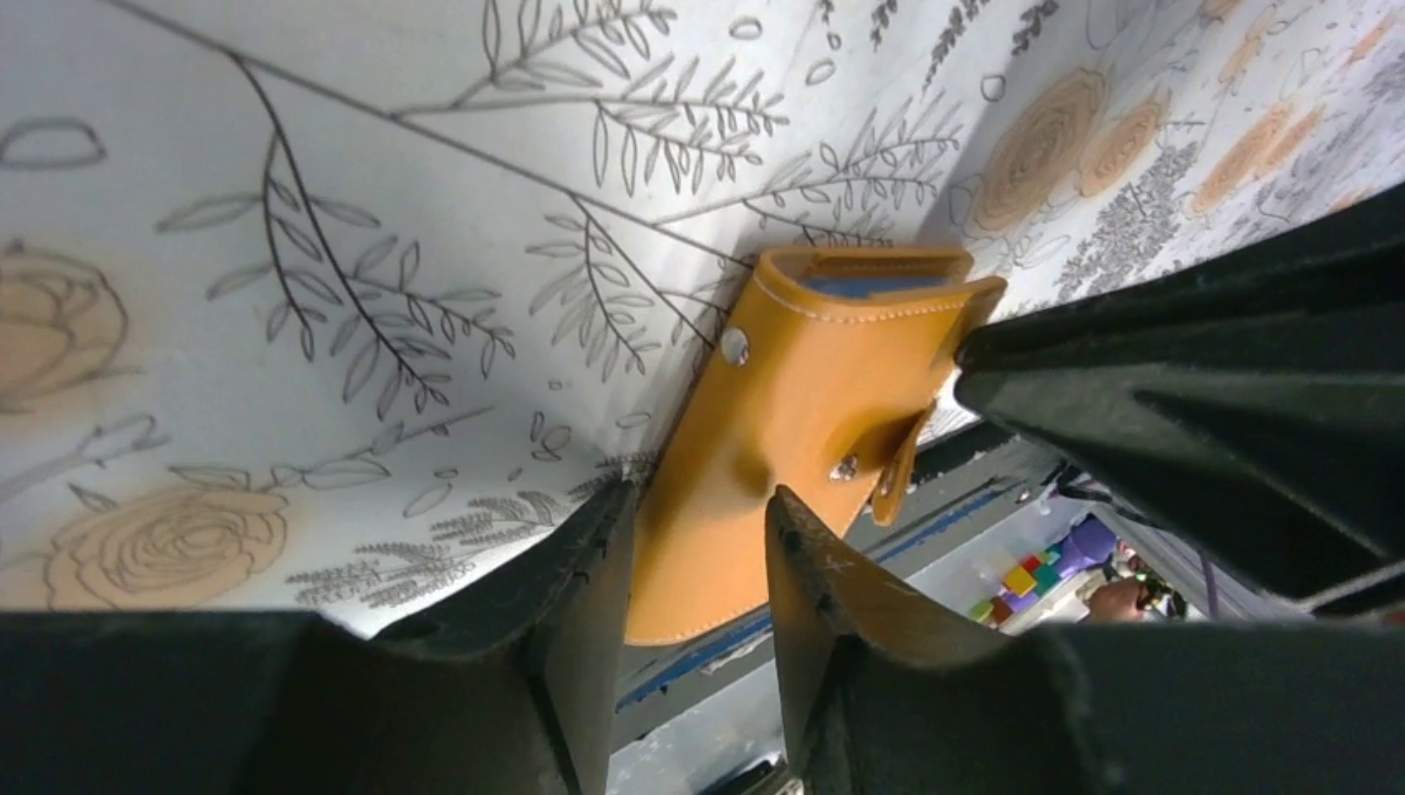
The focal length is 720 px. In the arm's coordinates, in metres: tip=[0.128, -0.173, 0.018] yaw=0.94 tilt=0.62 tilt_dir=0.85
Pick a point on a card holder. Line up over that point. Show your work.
Card holder: at (807, 413)
Going straight down, the gripper lands at: (695, 494)
Offset right in the image ≈ 0.023 m
Offset up in the image ≈ 0.018 m
Image right, in the arm's axes = (cos(yaw), sin(yaw)) = (cos(0.94), sin(0.94)) = (0.590, 0.808)
Image up, in the arm's axes = (-sin(yaw), cos(yaw)) = (-0.808, 0.590)
Move = offset right × image right + offset up × image up = 0.023 × (0.590, 0.808) + 0.018 × (-0.808, 0.590) = (-0.001, 0.029) m
Target = tip + move = (0.128, -0.173) + (-0.001, 0.029) = (0.127, -0.144) m
Length of the move = √((-0.001)² + 0.029²) = 0.029 m
Lined up before moving (within 0.02 m)? 0.029 ≥ 0.02, so no
